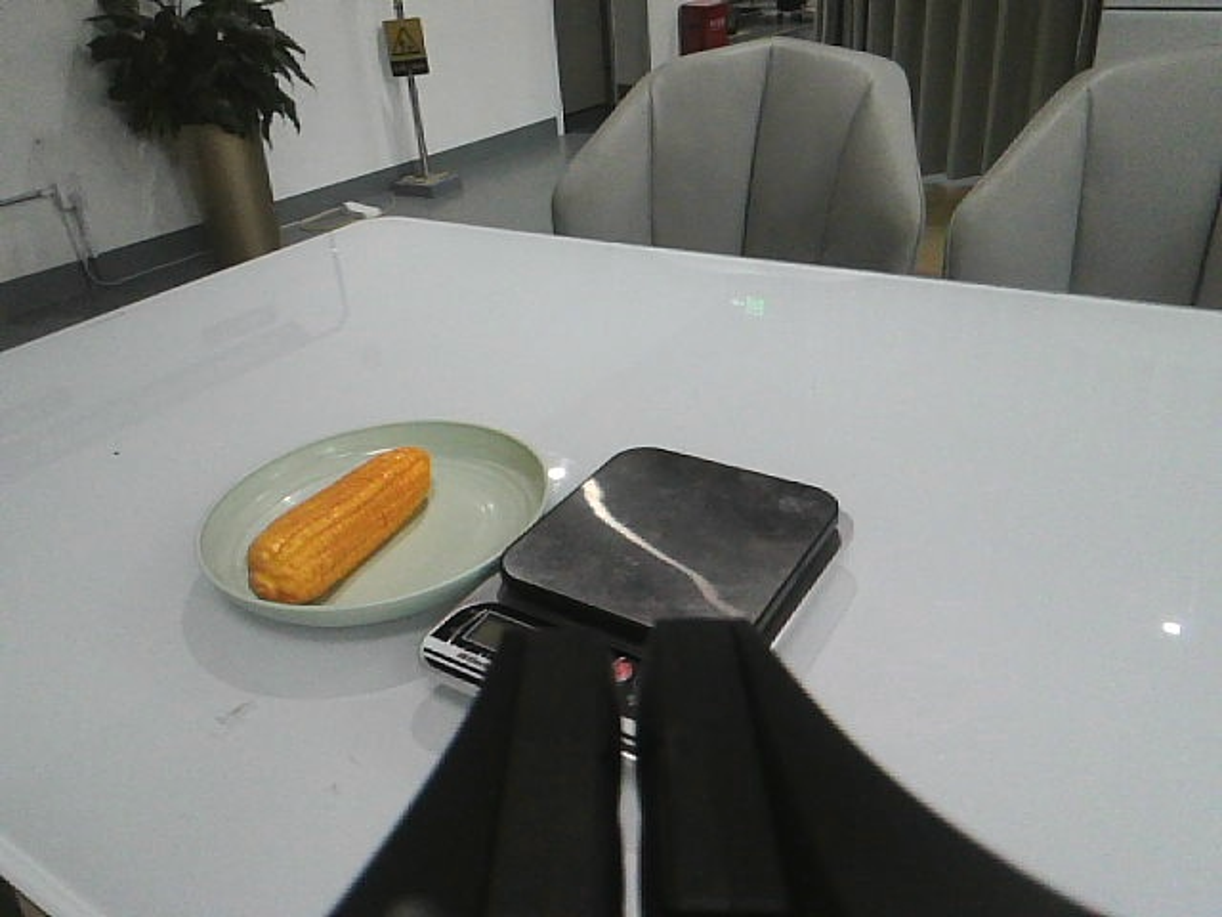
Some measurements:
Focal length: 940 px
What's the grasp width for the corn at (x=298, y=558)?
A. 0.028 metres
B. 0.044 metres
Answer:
B
